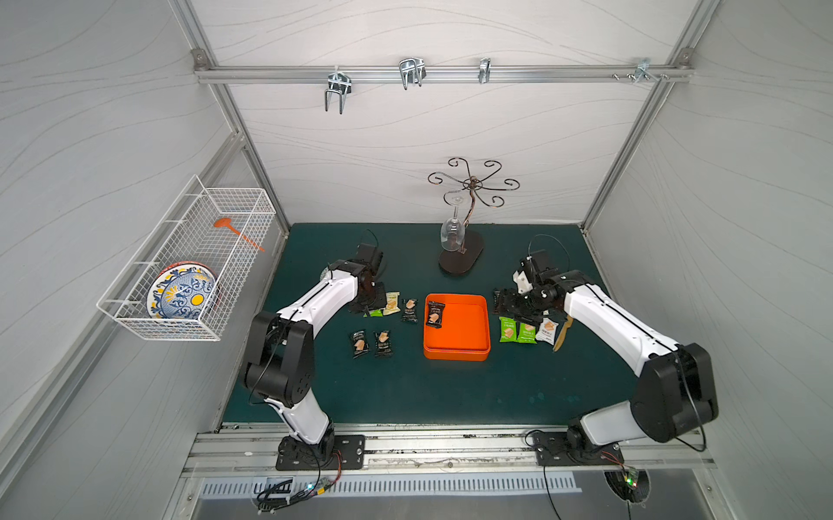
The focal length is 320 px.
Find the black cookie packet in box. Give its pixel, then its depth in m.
(361, 346), 0.904 m
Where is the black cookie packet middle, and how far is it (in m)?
(383, 349), 0.903 m
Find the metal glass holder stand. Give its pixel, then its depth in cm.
(472, 247), 114.4 cm
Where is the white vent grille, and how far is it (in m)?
(211, 487), 0.709 m
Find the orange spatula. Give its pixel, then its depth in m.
(224, 222), 0.793 m
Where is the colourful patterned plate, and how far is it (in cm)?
(184, 290), 63.3 cm
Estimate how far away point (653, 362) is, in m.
0.441
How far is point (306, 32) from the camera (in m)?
0.778
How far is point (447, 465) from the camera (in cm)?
73.6
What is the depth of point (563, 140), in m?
1.003
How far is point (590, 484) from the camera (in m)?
0.713
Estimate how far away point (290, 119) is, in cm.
94.2
